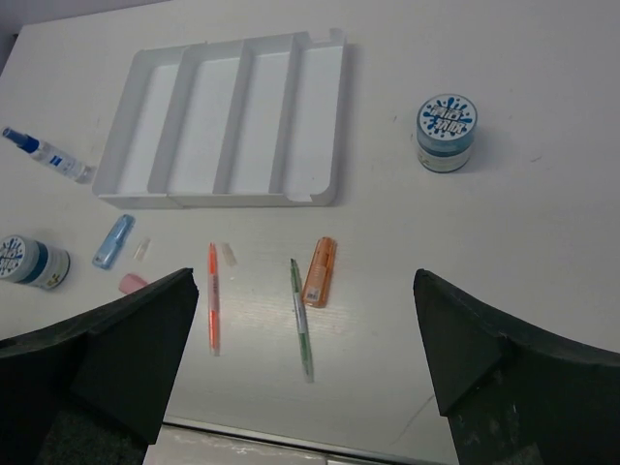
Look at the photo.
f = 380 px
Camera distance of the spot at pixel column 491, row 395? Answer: Around 8.2 cm
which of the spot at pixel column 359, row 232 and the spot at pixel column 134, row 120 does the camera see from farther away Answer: The spot at pixel column 134, row 120
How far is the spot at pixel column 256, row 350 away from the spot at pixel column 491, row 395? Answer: Around 40.2 cm
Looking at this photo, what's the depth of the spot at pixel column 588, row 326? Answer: Around 37.4 cm
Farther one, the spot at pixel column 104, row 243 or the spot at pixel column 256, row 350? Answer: The spot at pixel column 104, row 243
